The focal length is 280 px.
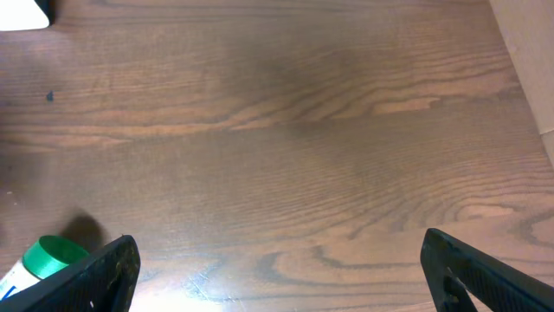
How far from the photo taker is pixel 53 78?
409 mm

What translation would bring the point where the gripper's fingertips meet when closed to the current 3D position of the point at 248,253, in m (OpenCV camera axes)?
(-0.034, 0.097, 0.280)

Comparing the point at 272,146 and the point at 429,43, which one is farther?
the point at 429,43

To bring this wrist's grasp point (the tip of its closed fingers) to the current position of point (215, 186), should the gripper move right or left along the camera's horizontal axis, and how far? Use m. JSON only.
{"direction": "left", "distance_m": 0.082}

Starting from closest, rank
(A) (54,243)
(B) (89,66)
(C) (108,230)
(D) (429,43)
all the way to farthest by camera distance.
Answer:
(A) (54,243) < (C) (108,230) < (B) (89,66) < (D) (429,43)

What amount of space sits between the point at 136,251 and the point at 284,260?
1.008ft

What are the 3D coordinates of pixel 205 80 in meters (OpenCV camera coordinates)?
(-0.105, -0.113, 0.427)

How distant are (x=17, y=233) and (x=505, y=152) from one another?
70.6 centimetres

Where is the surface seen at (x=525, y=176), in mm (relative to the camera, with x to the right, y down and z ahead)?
(390, 34, 433)

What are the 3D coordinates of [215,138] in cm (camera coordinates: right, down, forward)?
(-8.5, -2.4, 40.7)

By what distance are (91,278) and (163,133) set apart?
35.5 cm

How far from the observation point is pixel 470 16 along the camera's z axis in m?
0.496

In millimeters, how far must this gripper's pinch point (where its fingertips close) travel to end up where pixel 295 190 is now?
306

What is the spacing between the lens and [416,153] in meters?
0.426

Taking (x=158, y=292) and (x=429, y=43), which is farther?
(x=429, y=43)

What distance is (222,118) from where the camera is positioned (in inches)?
16.34

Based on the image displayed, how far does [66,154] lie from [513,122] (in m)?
0.684

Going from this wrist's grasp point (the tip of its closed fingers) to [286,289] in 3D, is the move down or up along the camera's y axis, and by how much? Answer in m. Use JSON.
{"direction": "down", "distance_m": 0.143}

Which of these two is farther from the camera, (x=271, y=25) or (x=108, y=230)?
(x=271, y=25)

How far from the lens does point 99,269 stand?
2.95 inches

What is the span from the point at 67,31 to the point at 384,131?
0.512 metres

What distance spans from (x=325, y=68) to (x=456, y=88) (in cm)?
22.0

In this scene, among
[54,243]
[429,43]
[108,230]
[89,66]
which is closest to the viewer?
[54,243]

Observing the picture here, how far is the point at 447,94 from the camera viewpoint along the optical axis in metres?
0.454

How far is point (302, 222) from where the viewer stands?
390 mm

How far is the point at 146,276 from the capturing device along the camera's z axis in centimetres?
35.9

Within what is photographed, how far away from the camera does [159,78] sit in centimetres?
42.2
